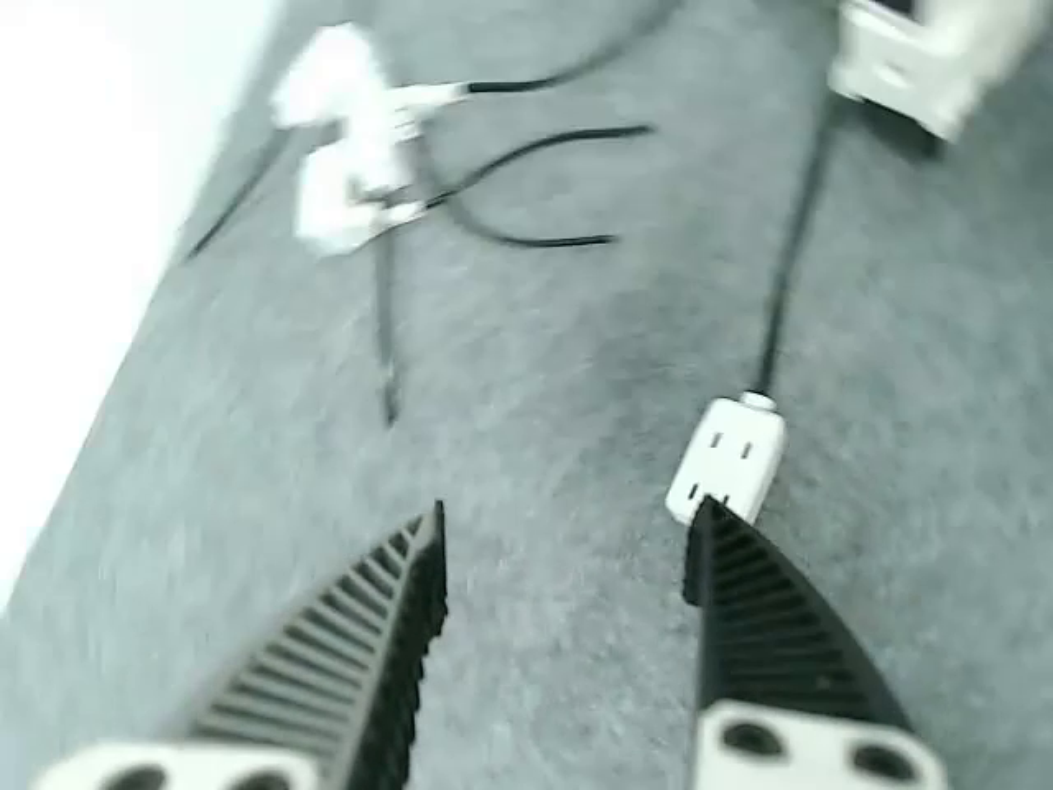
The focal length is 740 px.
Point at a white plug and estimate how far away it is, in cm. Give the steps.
Pixel: (732, 456)
Edges: (688, 445), (771, 480)
Span in the image = √((771 - 688)² + (480 - 445)²) = 90 px
Real span ≈ 3.3 cm
Depth = focal length · real span / span in the image = 740 · 3.3 / 90 = 27.1 cm
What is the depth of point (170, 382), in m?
0.462
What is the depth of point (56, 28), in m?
0.389
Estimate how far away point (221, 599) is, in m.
0.398
